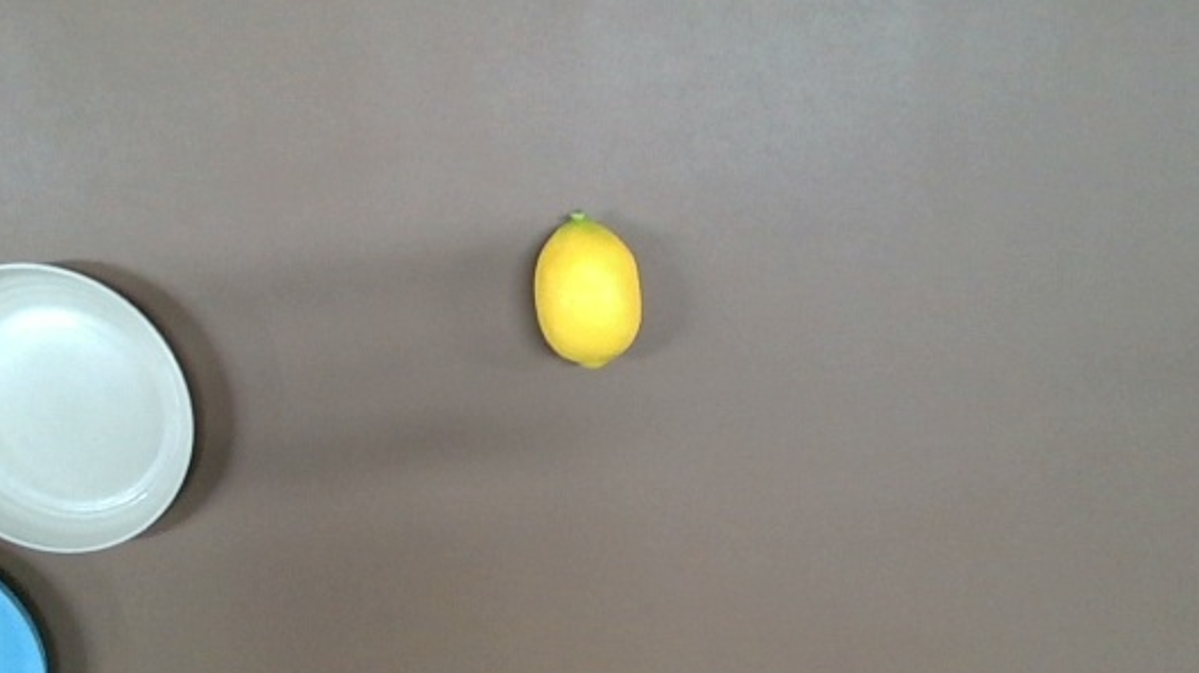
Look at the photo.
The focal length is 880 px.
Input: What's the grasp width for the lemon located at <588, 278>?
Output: about 6.3 cm
